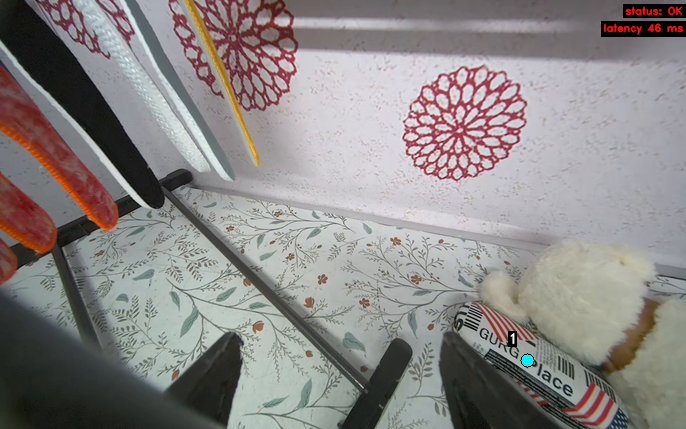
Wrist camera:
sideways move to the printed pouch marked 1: Right by 20.2 cm
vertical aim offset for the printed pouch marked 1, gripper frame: Down by 16.5 cm
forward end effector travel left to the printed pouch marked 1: 10.4 cm
